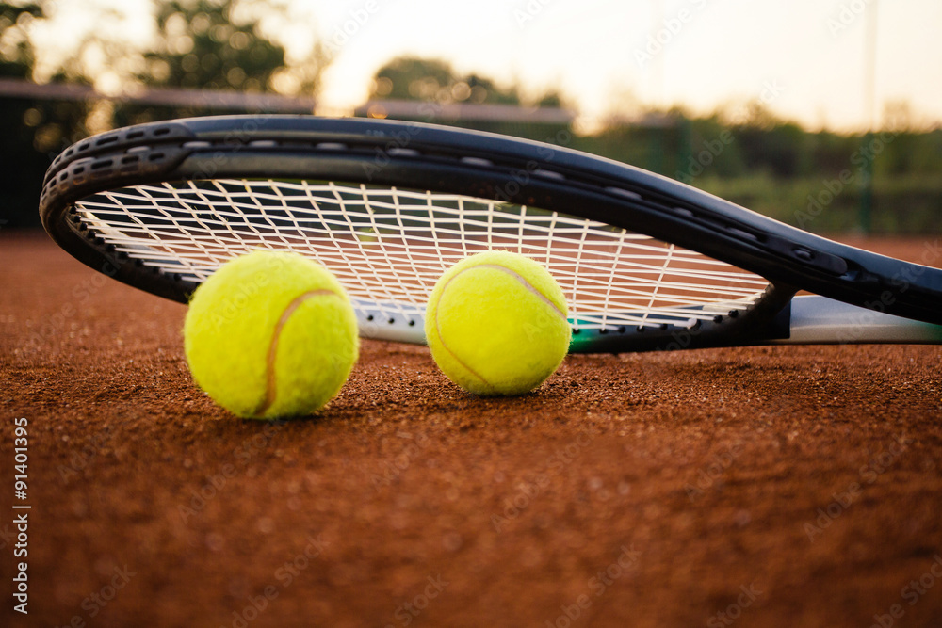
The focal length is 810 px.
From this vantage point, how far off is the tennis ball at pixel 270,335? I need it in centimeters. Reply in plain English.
The distance from the camera to the tennis ball at pixel 270,335 is 30.6 cm.
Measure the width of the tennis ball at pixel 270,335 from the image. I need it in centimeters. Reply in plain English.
The breadth of the tennis ball at pixel 270,335 is about 6.7 cm.
